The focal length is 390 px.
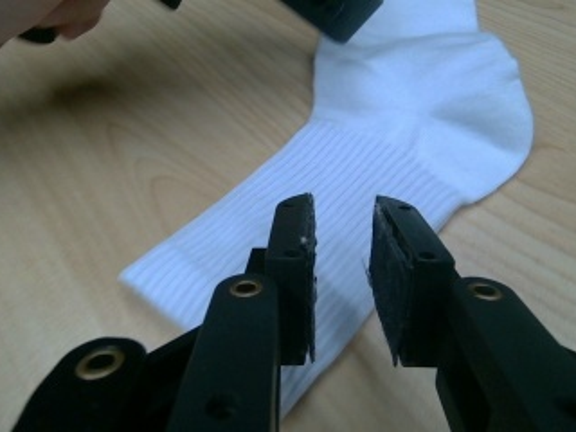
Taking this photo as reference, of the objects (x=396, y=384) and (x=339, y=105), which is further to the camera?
(x=339, y=105)

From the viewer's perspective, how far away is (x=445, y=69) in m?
0.17

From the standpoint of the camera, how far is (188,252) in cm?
14.6

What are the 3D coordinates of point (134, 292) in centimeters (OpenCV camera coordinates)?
(-5.4, 2.7, 14.1)

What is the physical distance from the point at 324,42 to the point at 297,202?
0.450 feet

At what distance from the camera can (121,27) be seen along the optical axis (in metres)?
0.24

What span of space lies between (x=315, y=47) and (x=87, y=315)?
164 millimetres

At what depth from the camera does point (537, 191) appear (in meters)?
0.14

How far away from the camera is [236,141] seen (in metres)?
0.18

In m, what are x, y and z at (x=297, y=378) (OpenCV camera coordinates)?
(0.003, 0.048, 0.115)

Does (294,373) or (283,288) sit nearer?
(283,288)

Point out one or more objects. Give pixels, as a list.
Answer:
- ribbed band (249, 218)

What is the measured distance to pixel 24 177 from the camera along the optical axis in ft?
0.59

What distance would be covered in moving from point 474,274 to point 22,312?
0.515ft

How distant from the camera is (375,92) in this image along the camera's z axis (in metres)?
0.17

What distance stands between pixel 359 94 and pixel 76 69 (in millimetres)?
157

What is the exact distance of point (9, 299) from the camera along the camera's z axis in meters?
0.15

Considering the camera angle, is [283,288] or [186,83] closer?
[283,288]
